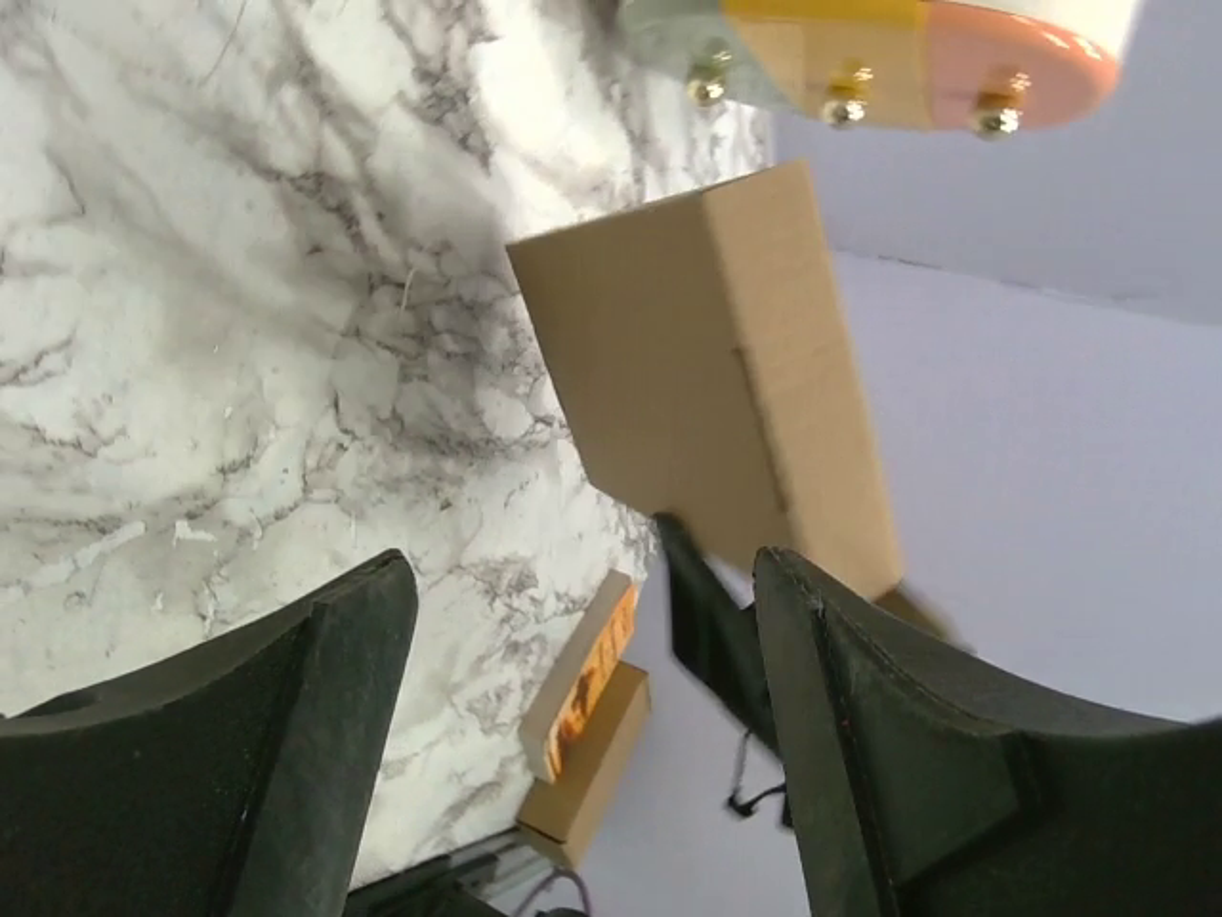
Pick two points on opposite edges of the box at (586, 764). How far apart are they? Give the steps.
Physical size ≈ 19.0 cm
Edges: (543, 852), (635, 667)
Size in the image = √((635 − 543)² + (852 − 667)²) = 207 px
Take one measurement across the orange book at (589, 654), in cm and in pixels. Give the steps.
Physical size ≈ 18.7 cm
Edges: (531, 766), (629, 579)
Size in the image = √((629 − 531)² + (766 − 579)²) = 211 px
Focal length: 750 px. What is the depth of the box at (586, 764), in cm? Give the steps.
Depth = focal length × physical size / size in the image = 750 × 19.0 / 207 = 68.8 cm
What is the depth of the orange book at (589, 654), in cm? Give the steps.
Depth = focal length × physical size / size in the image = 750 × 18.7 / 211 = 66.5 cm
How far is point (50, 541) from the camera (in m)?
0.22
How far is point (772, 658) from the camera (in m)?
0.13
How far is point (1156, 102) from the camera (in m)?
0.60
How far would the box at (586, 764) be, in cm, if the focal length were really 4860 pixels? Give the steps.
Depth = focal length × physical size / size in the image = 4860 × 19.0 / 207 = 446.1 cm
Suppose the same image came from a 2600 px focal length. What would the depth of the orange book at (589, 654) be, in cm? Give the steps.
Depth = focal length × physical size / size in the image = 2600 × 18.7 / 211 = 230.4 cm
